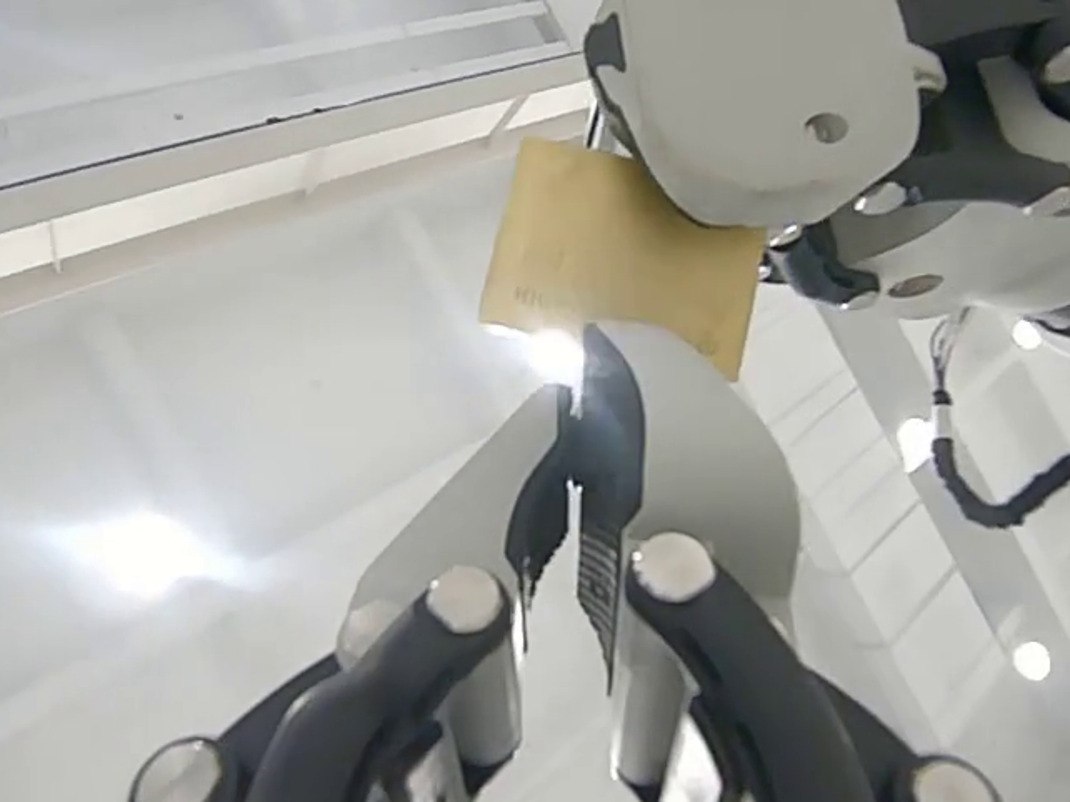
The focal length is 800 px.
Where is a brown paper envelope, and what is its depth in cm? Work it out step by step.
Position in the image: (602, 265)
Opposite edges: (499, 228), (756, 284)
Size in pixels = sqrt((756 - 499)^2 + (284 - 228)^2) = 263 px
True size: about 4.0 cm
Distance = focal length * true size / size in pixels = 800 * 4.0 / 263 = 12.2 cm
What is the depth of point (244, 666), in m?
2.691
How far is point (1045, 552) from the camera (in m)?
4.458
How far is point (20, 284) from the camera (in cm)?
278.2
